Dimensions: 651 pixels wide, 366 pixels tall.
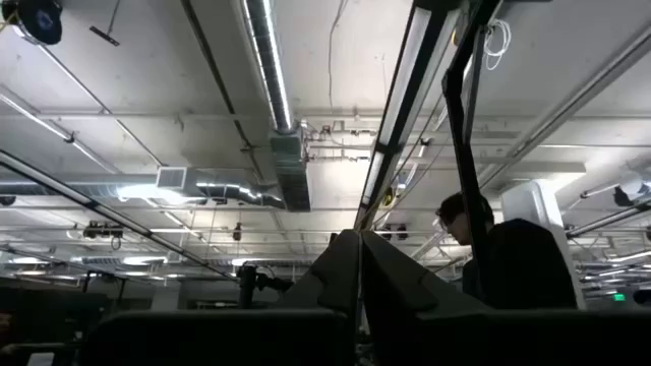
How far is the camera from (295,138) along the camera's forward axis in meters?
2.594

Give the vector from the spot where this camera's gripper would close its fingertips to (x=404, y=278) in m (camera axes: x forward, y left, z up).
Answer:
(-0.039, -0.006, -0.001)

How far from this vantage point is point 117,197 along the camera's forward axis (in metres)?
3.310

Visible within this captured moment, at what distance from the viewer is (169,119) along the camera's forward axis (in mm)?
2698

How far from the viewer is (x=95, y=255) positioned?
4.704 metres

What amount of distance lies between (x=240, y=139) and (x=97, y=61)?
3.846 feet

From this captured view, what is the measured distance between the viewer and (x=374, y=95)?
2.507 meters

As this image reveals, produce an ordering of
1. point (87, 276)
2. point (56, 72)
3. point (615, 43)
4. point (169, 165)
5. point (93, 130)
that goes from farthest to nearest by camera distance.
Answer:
point (87, 276), point (169, 165), point (93, 130), point (56, 72), point (615, 43)

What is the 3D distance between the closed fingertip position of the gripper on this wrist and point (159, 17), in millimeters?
2309

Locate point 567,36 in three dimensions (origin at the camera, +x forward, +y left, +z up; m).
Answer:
(1.940, -1.423, 0.896)

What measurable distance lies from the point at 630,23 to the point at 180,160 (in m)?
3.494

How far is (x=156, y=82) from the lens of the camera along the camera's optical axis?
234.7 cm

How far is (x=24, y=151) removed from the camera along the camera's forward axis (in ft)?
9.552

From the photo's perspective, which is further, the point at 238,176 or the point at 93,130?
the point at 238,176

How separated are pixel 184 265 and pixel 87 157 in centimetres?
232.4

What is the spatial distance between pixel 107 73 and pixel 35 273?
167.51 inches

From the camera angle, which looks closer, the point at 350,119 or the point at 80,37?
the point at 80,37

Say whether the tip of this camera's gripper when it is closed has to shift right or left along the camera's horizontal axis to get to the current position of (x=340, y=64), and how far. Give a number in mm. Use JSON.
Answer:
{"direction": "right", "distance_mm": 73}

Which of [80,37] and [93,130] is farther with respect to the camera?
[93,130]

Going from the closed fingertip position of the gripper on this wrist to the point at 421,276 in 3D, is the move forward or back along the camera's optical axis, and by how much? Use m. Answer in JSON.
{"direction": "back", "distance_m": 0.038}

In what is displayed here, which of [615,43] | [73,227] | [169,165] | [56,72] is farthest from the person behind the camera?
[73,227]

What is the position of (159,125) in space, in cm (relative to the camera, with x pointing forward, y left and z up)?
(275.4, 142.2, 51.2)

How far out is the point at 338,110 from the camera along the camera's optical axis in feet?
8.682

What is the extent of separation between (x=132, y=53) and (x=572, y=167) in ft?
12.023

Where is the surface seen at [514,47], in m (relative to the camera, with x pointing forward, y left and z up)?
(2.014, -1.148, 0.859)

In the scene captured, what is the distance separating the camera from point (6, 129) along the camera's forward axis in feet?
8.695

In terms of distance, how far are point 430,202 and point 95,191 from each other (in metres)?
3.472
